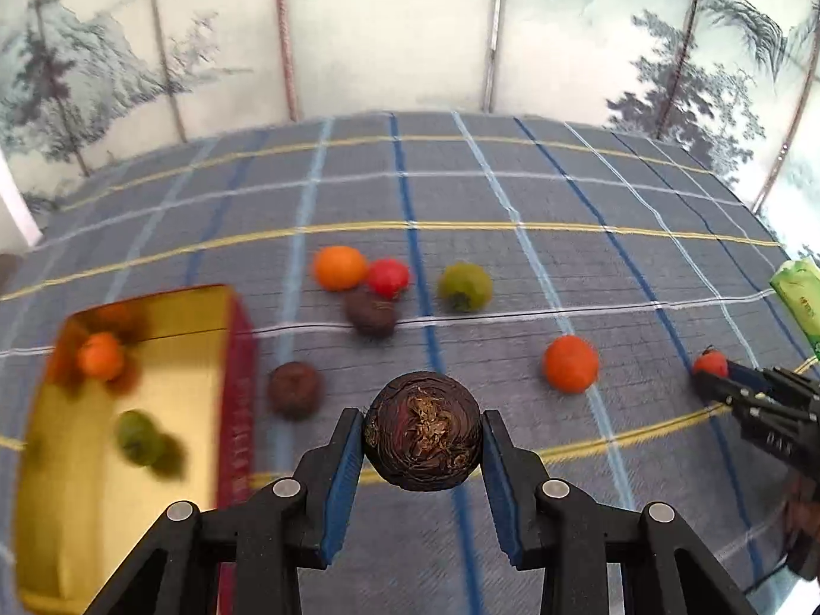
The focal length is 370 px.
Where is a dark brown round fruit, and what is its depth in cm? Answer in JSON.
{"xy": [422, 430], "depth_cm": 9.9}
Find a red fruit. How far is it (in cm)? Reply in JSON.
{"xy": [388, 276], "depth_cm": 25.9}
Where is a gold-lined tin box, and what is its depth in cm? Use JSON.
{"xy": [192, 313], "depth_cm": 22.7}
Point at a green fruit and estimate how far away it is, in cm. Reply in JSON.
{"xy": [139, 437], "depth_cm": 16.3}
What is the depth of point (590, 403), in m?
0.223
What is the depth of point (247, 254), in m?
0.306
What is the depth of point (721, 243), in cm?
36.0
